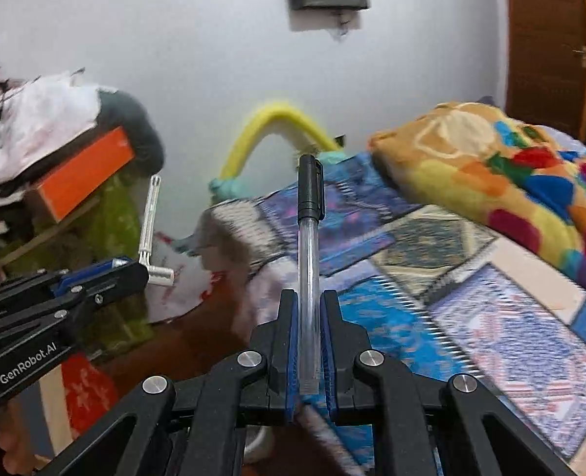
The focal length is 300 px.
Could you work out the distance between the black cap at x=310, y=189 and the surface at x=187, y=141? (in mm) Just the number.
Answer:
1106
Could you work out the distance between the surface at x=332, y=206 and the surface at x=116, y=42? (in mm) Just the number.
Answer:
956
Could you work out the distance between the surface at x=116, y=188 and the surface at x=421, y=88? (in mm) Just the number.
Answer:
1806
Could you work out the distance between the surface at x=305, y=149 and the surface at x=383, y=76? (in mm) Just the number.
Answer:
641
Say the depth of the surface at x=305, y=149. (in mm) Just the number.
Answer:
1425
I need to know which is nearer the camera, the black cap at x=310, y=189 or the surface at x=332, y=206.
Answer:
black cap at x=310, y=189
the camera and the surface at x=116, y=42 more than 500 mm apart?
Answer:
Yes.
